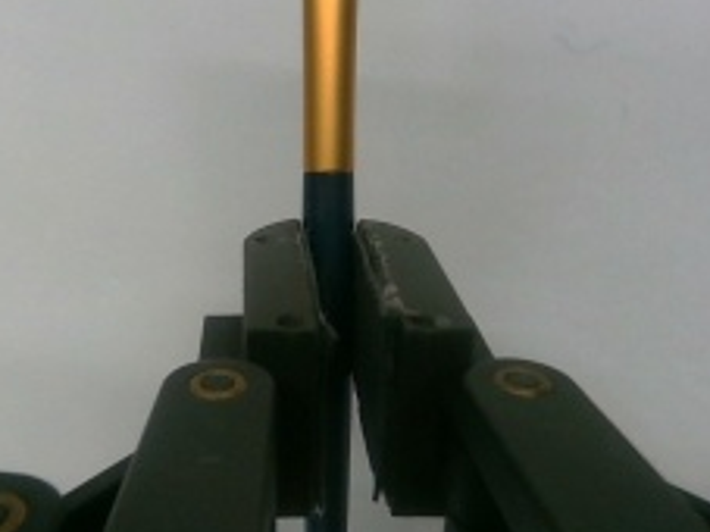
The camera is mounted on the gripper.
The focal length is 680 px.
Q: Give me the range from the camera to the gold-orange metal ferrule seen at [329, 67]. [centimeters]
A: around 8.6 centimeters
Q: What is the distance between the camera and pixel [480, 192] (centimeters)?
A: around 14.5 centimeters
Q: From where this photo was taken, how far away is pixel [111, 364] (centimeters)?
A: around 14.2 centimeters
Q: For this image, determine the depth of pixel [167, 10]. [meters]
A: around 0.152 meters
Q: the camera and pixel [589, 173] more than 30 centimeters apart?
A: no
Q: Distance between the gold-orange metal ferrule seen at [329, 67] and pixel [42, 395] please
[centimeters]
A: around 10.0 centimeters
